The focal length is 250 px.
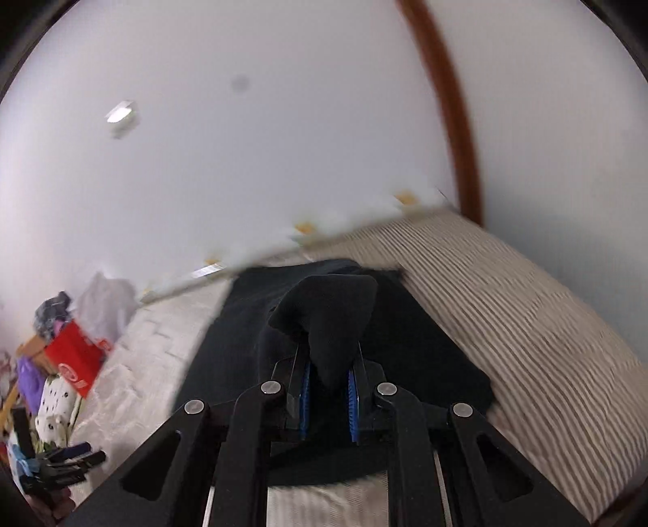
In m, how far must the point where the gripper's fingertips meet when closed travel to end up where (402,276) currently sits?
0.29

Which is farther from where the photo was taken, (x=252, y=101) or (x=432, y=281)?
(x=252, y=101)

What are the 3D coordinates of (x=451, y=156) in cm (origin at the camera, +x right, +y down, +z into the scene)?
(32.3, -30.4, 54.3)

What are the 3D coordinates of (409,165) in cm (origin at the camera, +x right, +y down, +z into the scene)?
(19.9, -26.3, 54.9)

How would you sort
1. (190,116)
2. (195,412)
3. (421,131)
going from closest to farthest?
1. (195,412)
2. (190,116)
3. (421,131)

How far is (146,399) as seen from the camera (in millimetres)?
293

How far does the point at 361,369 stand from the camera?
0.09 meters

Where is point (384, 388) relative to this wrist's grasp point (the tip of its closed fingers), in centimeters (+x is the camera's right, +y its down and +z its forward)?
(1.8, 0.2, -5.3)

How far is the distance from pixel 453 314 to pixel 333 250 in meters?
0.30

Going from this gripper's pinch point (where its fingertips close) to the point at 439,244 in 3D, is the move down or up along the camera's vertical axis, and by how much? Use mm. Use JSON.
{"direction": "up", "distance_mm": 92}

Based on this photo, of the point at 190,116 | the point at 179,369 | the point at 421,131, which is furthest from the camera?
the point at 421,131

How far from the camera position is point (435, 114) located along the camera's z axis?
0.49 m

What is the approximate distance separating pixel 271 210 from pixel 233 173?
12.8 cm

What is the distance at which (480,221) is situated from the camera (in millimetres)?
583

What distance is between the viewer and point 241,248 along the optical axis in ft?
1.93

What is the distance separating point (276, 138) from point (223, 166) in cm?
13.6

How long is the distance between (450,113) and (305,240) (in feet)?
1.59

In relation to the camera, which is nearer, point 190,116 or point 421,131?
point 190,116

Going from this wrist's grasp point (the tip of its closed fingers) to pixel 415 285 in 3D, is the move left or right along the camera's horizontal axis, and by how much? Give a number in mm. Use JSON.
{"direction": "right", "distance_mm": 131}

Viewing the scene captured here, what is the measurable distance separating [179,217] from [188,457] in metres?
0.63

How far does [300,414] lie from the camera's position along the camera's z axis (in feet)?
0.23

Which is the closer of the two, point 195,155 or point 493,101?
point 493,101

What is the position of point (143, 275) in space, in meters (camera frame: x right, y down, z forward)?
(-0.539, 0.005, 0.593)

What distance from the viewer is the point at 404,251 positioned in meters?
0.45

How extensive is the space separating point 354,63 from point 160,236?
643mm

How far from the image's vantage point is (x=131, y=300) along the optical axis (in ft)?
1.98

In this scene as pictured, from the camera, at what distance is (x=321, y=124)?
48.9 centimetres
